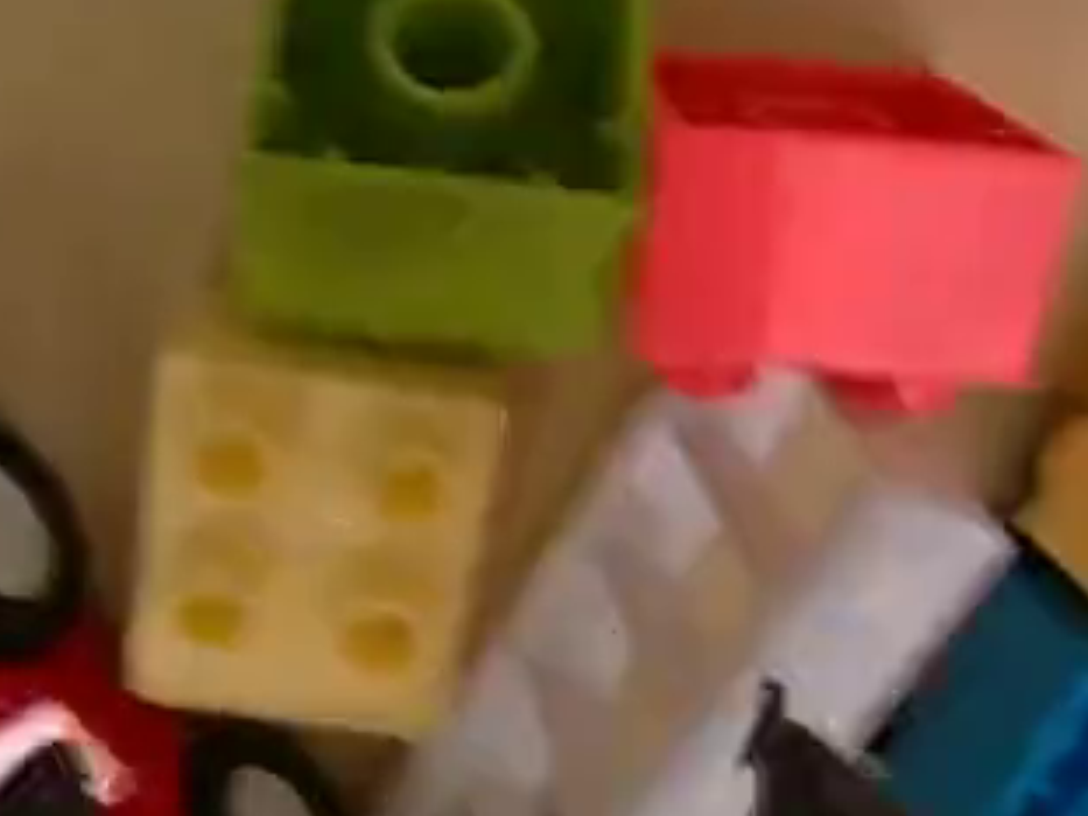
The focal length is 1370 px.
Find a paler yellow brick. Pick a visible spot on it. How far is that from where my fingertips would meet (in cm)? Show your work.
Where the fingertips would meet: at (425, 807), depth ~ 9.5 cm
Paler yellow brick: at (320, 527), depth ~ 13.0 cm
Ahead = object depth - fingertip depth = 13.0 - 9.5 = 3.5 cm
Right of the fingertips ~ -1.0 cm
Down from the fingertips ~ -1.4 cm
Total distance = sqrt(ahead**2 + right**2 + down**2) = sqrt(3.5**2 + (-1.0)**2 + (-1.4)**2) = 3.9 cm
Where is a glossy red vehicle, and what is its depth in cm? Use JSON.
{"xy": [40, 719], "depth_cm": 13.4}
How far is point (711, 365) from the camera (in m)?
0.110
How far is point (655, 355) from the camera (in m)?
0.111
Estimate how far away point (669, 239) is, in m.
0.108
